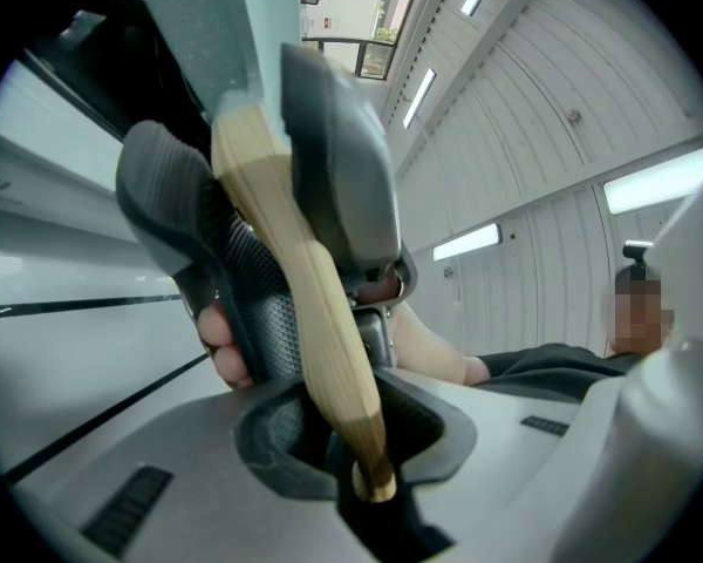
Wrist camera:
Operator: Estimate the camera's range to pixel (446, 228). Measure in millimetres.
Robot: 2329 millimetres
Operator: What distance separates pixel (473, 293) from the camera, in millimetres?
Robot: 2085 millimetres
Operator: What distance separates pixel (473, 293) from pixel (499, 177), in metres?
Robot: 1.447 metres
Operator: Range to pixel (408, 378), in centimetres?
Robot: 7.8 centimetres
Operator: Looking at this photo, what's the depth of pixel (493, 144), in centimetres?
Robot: 133.3 centimetres
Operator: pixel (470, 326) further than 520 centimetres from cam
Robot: Nope
